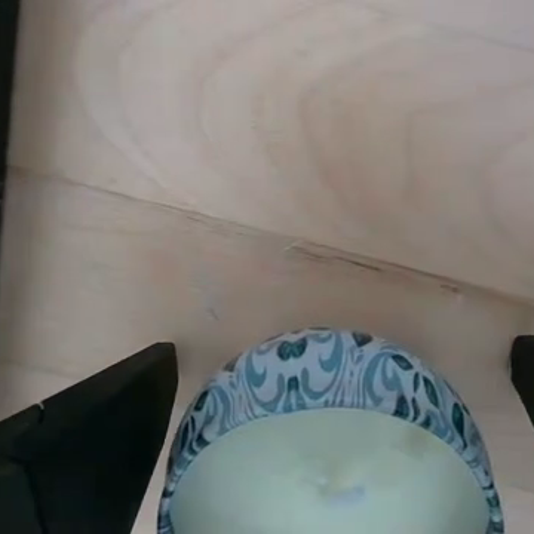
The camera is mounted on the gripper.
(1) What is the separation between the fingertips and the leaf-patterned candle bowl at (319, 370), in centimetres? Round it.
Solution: 3
